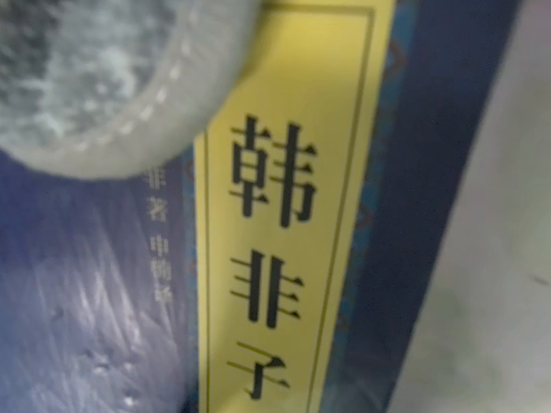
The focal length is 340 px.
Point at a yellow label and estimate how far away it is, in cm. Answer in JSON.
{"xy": [281, 150], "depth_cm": 5.7}
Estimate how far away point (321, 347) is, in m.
0.070
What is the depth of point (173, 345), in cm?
7.8
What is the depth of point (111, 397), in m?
0.090
